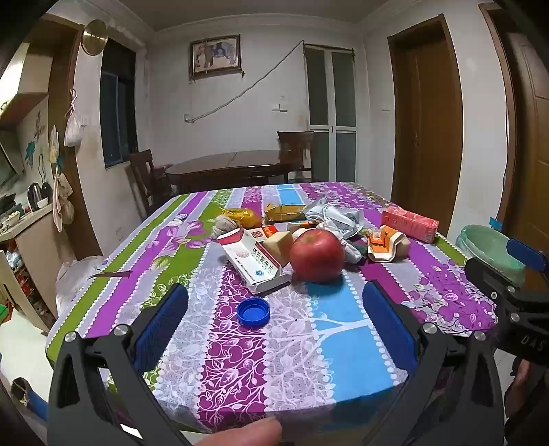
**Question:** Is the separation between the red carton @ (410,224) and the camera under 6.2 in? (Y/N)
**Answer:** N.

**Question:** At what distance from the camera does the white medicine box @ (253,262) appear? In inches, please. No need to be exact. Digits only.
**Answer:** 12

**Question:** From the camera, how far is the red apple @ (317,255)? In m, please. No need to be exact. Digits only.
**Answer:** 0.26

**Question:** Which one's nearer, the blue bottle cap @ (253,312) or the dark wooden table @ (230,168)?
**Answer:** blue bottle cap

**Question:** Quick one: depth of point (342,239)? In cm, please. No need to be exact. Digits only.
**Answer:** 31

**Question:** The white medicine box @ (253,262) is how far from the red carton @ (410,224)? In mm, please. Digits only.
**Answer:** 326

